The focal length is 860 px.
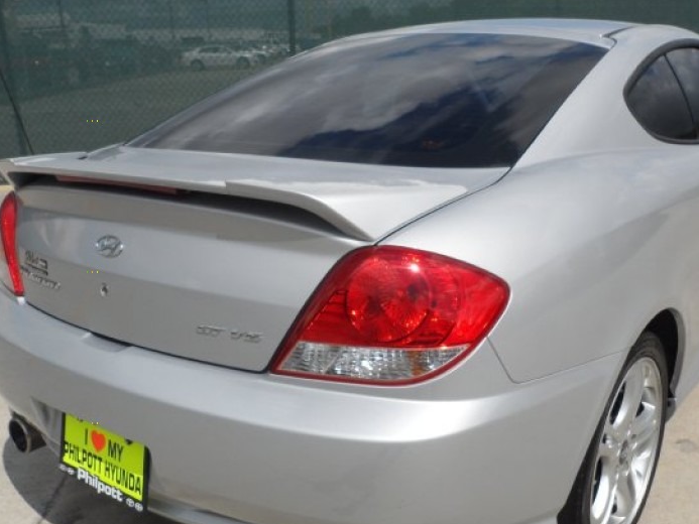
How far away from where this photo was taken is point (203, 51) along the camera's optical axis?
31.4 ft

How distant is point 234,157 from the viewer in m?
2.35

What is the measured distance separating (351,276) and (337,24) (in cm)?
825

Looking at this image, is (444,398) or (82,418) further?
(82,418)

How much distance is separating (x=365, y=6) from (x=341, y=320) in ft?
27.1

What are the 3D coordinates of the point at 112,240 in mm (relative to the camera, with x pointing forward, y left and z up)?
(2128, 570, 51)

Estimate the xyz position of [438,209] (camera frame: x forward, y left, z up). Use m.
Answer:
(1.88, -0.19, 0.12)

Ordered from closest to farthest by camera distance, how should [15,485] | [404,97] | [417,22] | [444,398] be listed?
[444,398], [404,97], [15,485], [417,22]

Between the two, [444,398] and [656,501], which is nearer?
[444,398]

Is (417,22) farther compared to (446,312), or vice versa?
(417,22)

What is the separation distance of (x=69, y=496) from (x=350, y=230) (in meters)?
1.70

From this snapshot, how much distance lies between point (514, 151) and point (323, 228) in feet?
2.15

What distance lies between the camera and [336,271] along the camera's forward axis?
1785 mm

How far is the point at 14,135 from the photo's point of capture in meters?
9.63

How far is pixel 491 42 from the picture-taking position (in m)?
2.84

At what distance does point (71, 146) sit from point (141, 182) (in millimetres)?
8116

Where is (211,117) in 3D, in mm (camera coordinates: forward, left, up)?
(2896, 451, 474)

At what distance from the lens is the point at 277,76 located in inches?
122

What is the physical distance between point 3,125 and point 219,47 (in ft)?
8.01

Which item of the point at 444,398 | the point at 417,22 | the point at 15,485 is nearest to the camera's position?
the point at 444,398

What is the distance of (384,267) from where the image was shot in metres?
1.76

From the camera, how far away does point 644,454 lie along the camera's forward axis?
2555mm

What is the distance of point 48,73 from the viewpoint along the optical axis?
947cm
